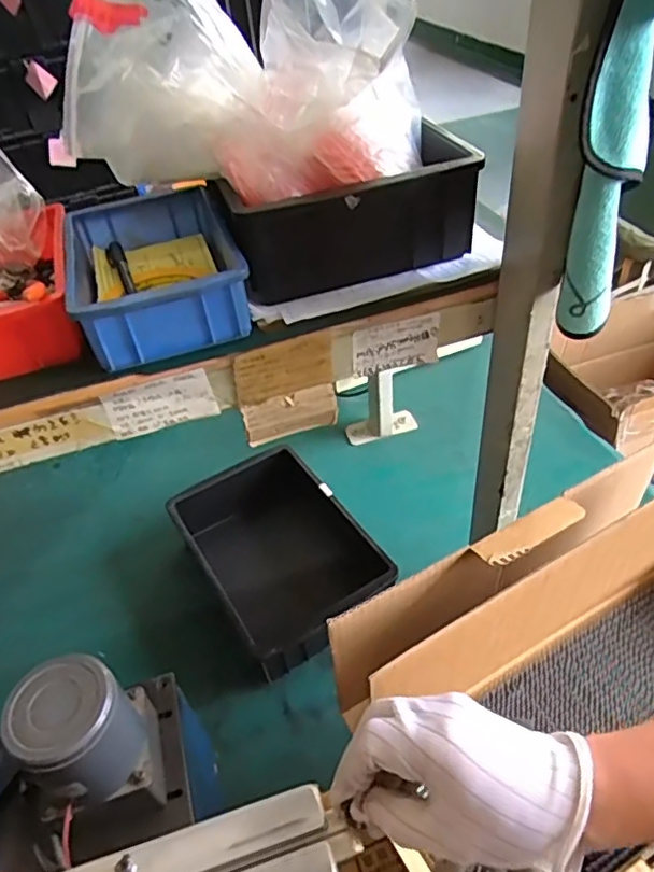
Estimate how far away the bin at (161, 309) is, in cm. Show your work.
Edges: (66, 306), (245, 260)
Actual size ≈ 15.5 cm
Size in pixels = √((245 - 66)² + (306 - 260)²) = 185 px
Focal length ≈ 620 px
Depth = focal length · actual size / size in pixels = 620 · 15.5 / 185 = 51.9 cm
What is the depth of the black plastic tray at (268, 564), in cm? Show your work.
Edges: (215, 474), (322, 650)
Actual size ≈ 27.7 cm
Size in pixels = √((322 - 215)² + (650 - 474)²) = 206 px
Depth = focal length · actual size / size in pixels = 620 · 27.7 / 206 = 83.4 cm
